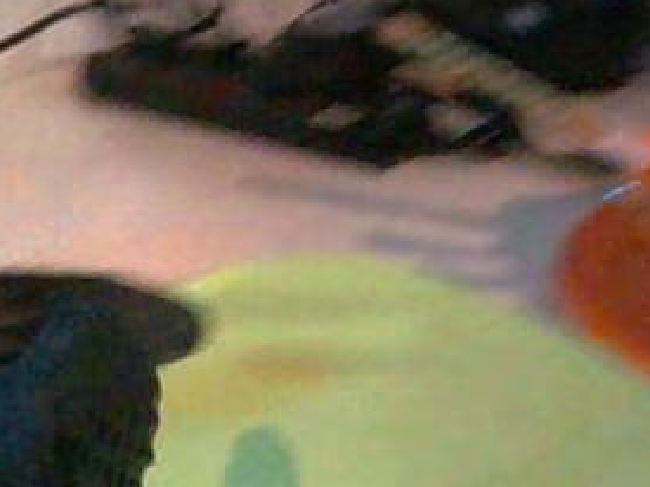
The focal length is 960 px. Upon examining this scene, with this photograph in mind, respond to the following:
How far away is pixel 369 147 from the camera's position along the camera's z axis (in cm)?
51.4

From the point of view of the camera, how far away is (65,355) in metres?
0.088

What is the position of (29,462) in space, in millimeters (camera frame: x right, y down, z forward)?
(-23, 17, 72)

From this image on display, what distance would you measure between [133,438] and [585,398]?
0.220 meters

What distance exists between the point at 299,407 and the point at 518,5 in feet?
1.356

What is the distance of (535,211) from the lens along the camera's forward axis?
1.504 ft

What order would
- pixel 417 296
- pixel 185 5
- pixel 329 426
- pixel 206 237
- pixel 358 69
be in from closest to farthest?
pixel 329 426, pixel 417 296, pixel 206 237, pixel 358 69, pixel 185 5

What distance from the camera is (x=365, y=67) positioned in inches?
20.73

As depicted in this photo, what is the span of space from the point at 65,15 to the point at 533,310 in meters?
0.464

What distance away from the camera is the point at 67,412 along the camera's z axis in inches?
3.14

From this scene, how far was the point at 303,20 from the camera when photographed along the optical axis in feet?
1.739

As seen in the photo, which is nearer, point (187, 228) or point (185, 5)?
point (187, 228)

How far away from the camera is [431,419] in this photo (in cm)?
29.2

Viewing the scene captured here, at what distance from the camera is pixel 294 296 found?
35.4 centimetres

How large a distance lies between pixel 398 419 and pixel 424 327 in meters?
0.052

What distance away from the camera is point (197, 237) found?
0.444m

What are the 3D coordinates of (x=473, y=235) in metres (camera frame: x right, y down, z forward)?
(0.069, -0.004, 0.435)

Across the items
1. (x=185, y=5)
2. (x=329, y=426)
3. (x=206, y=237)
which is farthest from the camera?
(x=185, y=5)

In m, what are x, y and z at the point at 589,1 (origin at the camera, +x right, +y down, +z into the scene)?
(0.174, -0.159, 0.620)

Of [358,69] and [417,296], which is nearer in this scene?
[417,296]

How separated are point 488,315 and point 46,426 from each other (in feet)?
0.890

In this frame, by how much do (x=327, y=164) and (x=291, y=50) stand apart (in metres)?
0.065
